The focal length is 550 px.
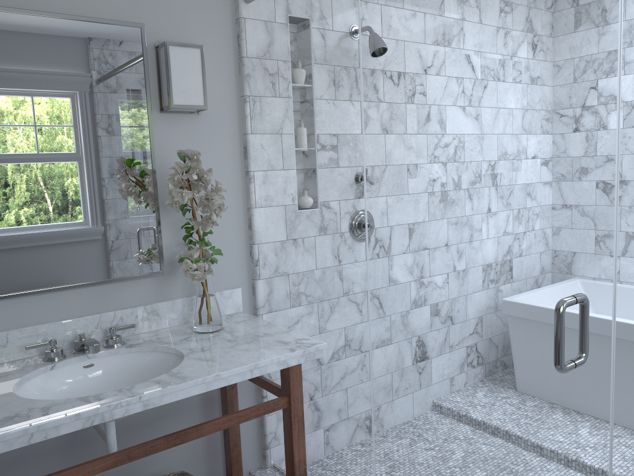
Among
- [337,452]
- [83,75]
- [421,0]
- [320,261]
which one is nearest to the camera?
[83,75]

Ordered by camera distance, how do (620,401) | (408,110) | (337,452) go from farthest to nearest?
1. (408,110)
2. (337,452)
3. (620,401)

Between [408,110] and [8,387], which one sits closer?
[8,387]

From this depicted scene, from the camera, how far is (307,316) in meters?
4.62

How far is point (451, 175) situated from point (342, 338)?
70.6 inches

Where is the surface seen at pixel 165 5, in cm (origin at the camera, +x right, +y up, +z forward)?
(-60, 92, 217)

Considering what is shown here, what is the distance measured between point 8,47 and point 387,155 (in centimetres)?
359

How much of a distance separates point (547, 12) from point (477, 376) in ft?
12.7

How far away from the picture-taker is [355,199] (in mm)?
4874

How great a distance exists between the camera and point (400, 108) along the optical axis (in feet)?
17.0

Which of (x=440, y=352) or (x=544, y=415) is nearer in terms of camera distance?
(x=544, y=415)

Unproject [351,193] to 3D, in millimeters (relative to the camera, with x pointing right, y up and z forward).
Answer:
(313, 402, 4912)

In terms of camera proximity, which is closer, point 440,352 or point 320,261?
point 440,352

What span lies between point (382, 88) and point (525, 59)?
5.04 ft

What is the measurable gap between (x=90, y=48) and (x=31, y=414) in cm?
128

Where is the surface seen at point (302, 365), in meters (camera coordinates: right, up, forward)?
(-0.12, -1.05, 4.54)

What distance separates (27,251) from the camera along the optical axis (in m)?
1.92

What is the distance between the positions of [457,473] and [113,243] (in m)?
2.61

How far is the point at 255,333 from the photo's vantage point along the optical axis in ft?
6.97

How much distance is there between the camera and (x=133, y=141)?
211 centimetres

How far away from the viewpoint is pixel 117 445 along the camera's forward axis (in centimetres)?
219

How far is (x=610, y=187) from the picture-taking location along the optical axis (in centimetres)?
493

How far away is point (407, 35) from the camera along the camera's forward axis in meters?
5.44
